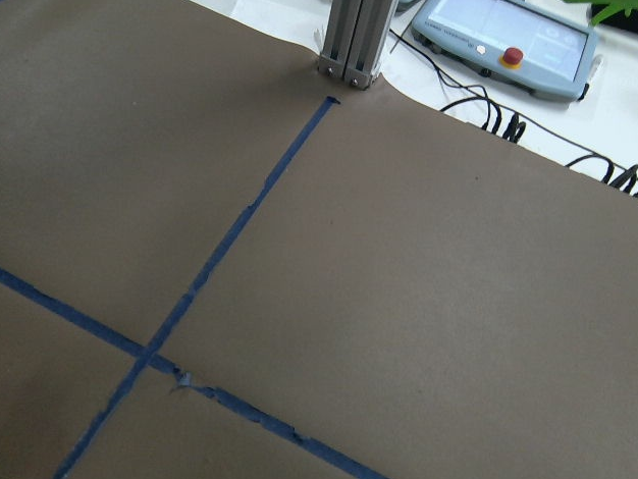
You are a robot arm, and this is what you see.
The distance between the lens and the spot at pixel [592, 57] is 0.793 m.
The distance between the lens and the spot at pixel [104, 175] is 0.439 m.
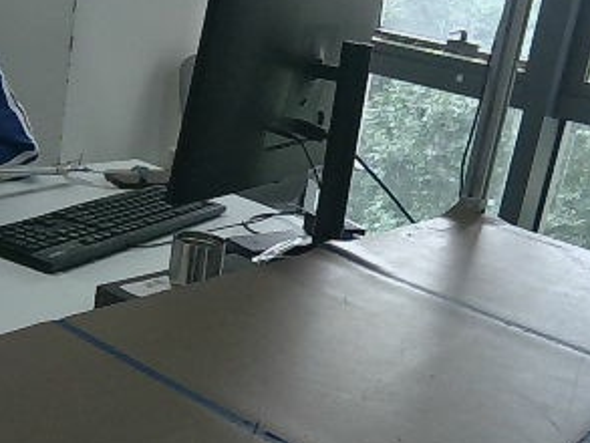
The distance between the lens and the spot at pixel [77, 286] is 1.139 m.
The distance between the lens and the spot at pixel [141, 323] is 0.820 m.
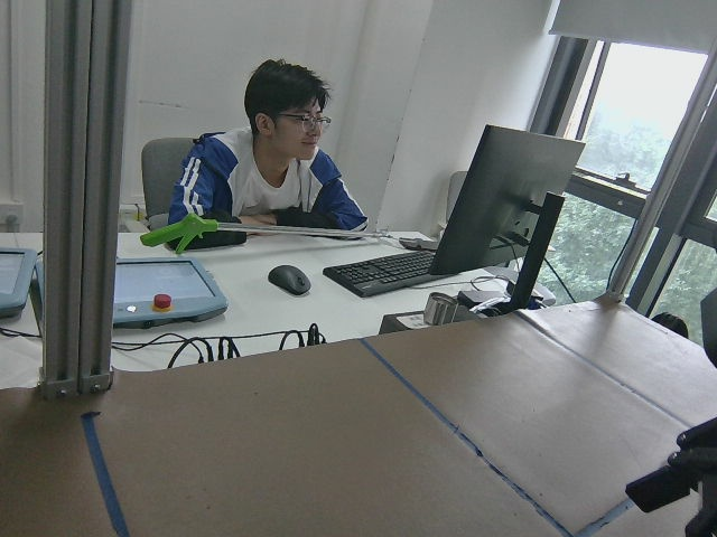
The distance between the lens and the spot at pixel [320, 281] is 1.239 m.
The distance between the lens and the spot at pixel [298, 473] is 0.537 m.
